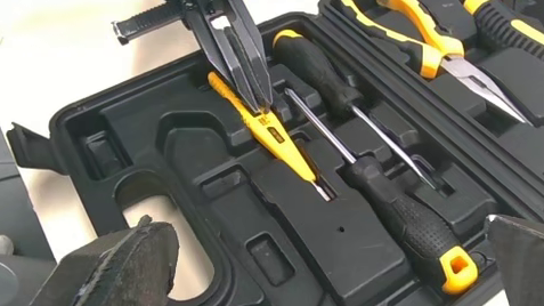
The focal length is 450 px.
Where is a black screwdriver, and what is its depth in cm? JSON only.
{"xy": [419, 230], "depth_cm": 22.0}
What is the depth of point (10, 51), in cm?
35.8
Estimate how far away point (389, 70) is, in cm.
28.8
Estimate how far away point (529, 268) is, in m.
0.083
